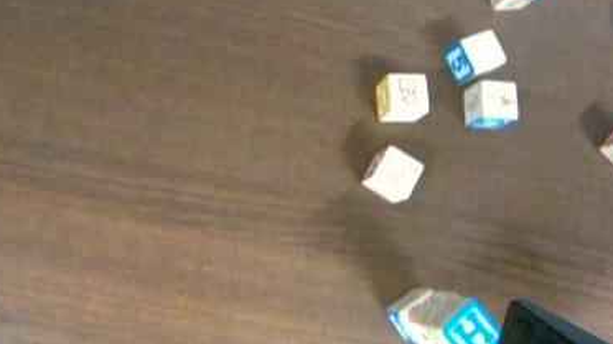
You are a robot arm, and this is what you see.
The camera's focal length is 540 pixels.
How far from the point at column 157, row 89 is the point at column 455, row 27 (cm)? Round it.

27

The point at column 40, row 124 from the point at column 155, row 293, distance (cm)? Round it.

16

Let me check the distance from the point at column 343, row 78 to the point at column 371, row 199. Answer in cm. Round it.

10

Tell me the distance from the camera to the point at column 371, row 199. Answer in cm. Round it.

43

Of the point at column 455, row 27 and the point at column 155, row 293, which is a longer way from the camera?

point at column 455, row 27

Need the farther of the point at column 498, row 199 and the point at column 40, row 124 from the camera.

point at column 498, row 199

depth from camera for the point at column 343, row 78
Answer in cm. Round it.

45

